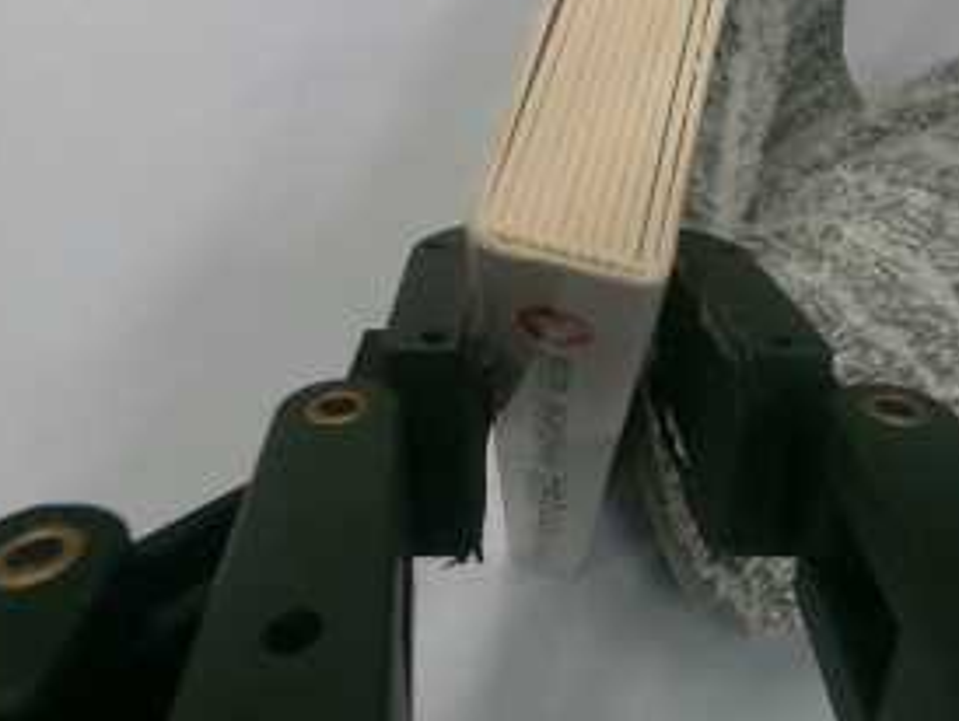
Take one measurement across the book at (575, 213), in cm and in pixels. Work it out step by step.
Real size ≈ 1.9 cm
Edge pixels: (479, 194), (678, 235)
Size in the image = √((678 - 479)² + (235 - 194)²) = 203 px
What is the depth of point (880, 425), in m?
0.072
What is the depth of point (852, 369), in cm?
12.5
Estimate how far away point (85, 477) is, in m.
0.176
